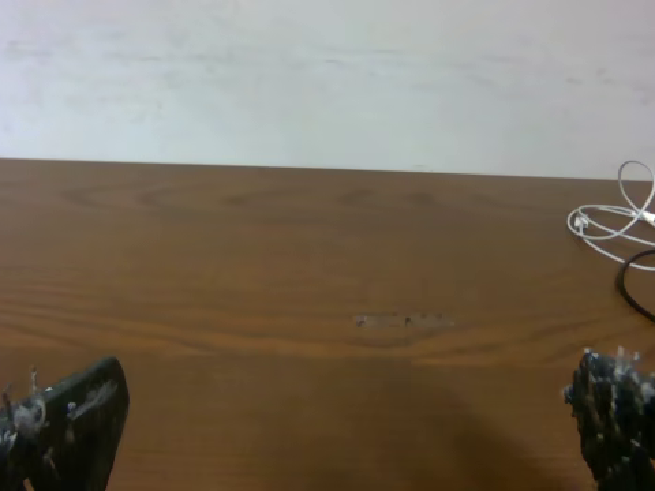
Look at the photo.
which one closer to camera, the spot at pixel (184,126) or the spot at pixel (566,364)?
spot at pixel (566,364)
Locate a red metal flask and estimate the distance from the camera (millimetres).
Can't see any red metal flask.
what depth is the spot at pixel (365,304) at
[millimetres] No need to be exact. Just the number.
374
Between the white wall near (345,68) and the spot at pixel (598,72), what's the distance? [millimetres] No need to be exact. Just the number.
310
